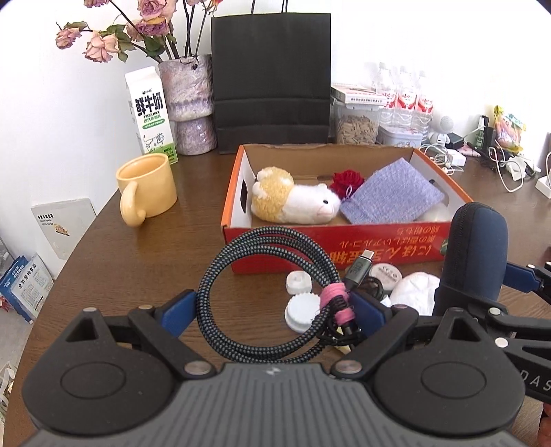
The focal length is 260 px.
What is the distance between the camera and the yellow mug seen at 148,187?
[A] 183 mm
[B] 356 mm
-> [B]
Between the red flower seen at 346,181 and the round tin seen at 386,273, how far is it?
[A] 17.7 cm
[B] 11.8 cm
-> [A]
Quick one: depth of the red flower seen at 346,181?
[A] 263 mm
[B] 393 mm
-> [B]
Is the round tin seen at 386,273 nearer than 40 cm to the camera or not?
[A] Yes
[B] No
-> [A]
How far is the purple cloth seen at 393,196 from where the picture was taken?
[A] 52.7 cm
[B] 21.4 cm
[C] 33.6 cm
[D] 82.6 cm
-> [C]
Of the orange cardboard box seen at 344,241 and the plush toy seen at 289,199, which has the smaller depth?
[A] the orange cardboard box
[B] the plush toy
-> [A]
